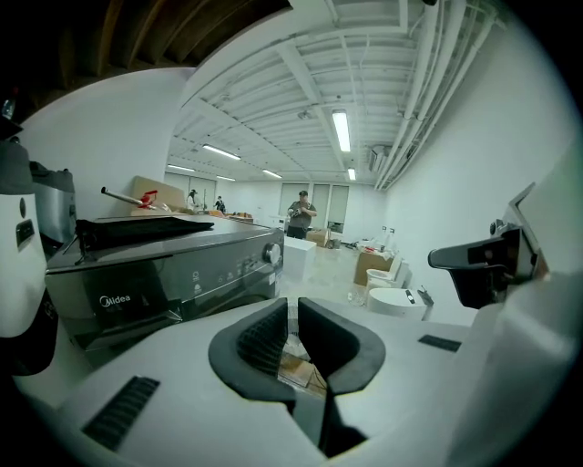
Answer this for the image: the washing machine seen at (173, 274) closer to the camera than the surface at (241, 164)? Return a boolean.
true

